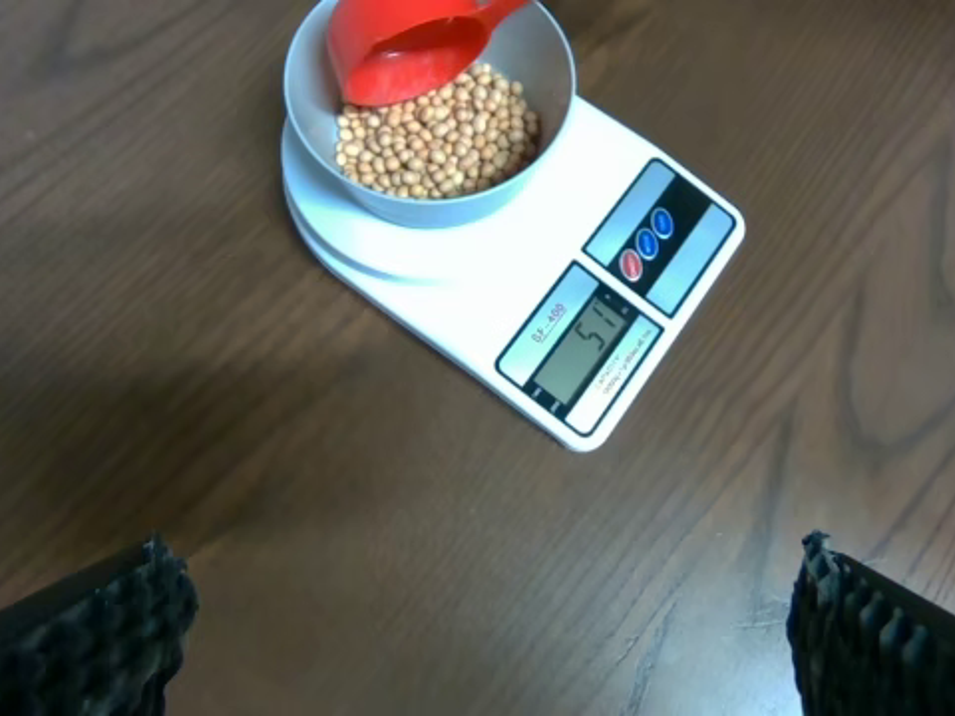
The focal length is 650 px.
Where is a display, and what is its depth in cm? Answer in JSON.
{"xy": [585, 345], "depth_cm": 30.7}
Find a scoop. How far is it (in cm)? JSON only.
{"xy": [404, 42], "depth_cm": 25.5}
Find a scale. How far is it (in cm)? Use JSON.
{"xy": [552, 291], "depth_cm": 30.9}
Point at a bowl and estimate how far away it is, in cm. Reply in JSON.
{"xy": [528, 50], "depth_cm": 29.4}
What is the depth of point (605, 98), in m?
0.368
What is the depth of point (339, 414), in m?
0.309
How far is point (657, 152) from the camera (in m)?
0.333
